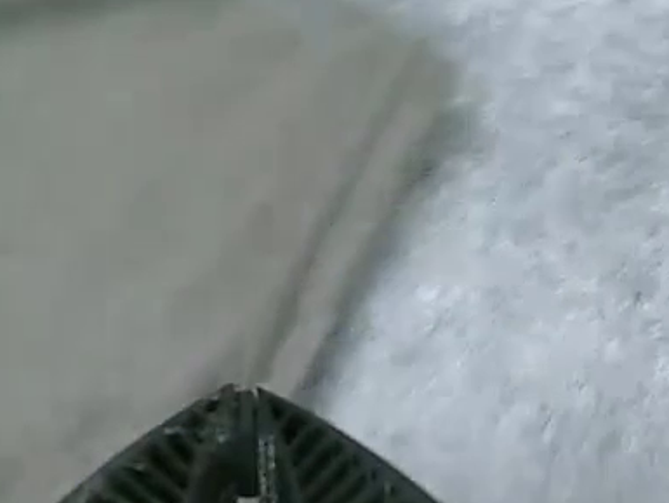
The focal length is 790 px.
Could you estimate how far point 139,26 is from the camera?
19.2 cm

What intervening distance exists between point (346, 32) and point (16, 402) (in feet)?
0.422

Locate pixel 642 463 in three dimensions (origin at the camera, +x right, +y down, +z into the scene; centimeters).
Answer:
(8.9, 6.2, 22.8)

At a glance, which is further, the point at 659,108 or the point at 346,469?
the point at 659,108

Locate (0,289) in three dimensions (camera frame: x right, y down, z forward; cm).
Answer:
(-8.5, 1.0, 20.0)

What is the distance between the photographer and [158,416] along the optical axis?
21.1cm

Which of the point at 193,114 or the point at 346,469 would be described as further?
the point at 193,114

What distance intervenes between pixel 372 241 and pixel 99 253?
0.070m

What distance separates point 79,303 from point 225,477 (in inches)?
4.06

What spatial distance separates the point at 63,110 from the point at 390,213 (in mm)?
85

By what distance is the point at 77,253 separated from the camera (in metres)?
0.200

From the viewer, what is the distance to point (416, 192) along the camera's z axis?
20.6 cm

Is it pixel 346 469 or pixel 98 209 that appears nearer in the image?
pixel 346 469

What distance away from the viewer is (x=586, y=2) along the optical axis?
0.660 ft

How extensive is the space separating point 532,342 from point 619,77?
7.2cm

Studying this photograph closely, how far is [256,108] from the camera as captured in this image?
198 millimetres

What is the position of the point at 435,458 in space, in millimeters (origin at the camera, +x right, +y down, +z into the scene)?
(29, 59, 222)

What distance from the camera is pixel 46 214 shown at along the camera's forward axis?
0.198 metres

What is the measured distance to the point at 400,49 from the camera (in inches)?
7.83

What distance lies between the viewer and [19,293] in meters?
0.201

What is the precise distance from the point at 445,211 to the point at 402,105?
1.16 inches
